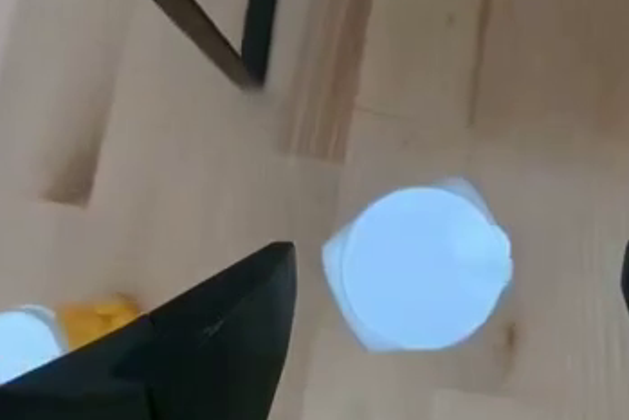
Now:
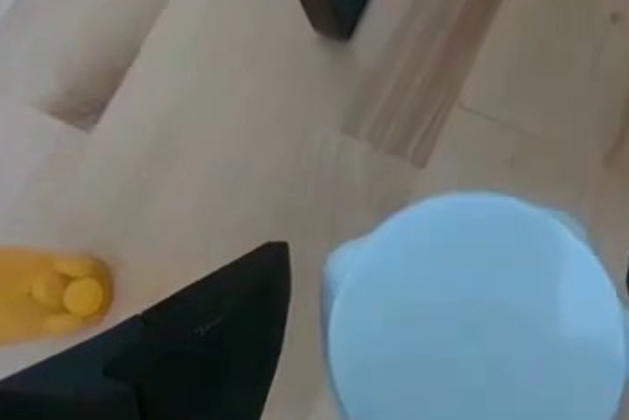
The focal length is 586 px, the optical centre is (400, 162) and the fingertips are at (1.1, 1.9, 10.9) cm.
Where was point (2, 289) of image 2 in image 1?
[80, 336]
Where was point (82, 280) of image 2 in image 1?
[118, 316]
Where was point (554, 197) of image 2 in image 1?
[441, 159]
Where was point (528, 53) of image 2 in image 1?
[396, 60]
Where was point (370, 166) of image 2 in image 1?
[305, 171]
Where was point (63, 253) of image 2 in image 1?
[99, 299]
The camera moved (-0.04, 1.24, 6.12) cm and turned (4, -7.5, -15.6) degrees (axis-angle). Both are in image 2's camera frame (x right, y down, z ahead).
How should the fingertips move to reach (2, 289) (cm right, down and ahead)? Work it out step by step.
Match in image 1: (80, 336)
Lens distortion: small
With the camera's turn undone = (80, 336) rotated by (-4, 7.5, 15.6) degrees = (130, 289)
Parallax in x = 130 - 2 = 128 px
Pixels from centre = 130 - 400 = -270 px
Depth = (focal length * move right - pixels from centre * move ahead) / parallax = (586 * (-0.04) - (-270) * 6.12) / 128 = (-23.44 - (-1652.4)) / 128 = 1628.96 / 128 = 12.7 cm
Right of the camera: about -8.8 cm
Down from the camera: about 2.8 cm
Offset = (right, down, depth) - fingertips = (-8.8, 2.8, 12.7) - (1.1, 1.9, 10.9) = (-9.9, 0.9, 1.8) cm
Would closing now pinch that exact spot? no
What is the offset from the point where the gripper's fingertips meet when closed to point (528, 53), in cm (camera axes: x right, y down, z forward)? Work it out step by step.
Match in image 1: (396, 60)
Lens distortion: small
With the camera's turn undone = (396, 60) rotated by (-4, 7.5, 15.6) degrees = (494, 114)
Parallax in y = 114 - 53 = 61 px
Pixels from centre = 114 - 162 = -48 px
Depth = (focal length * move down - pixels from centre * move ahead) / parallax = (586 * 1.24 - (-48) * 6.12) / 61 = (726.64 - (-293.76)) / 61 = 1020.4 / 61 = 16.7 cm
Right of the camera = (x - centre x) * depth / focal length = (528 - 400) * 16.7 / 586 = 3.6 cm
Down from the camera = (y - centre y) * depth / focal length = (53 - 162) * 16.7 / 586 = -3.1 cm
Offset = (right, down, depth) - fingertips = (3.6, -3.1, 16.7) - (1.1, 1.9, 10.9) = (2.5, -5.0, 5.8) cm
Would closing now pinch that exact spot? no
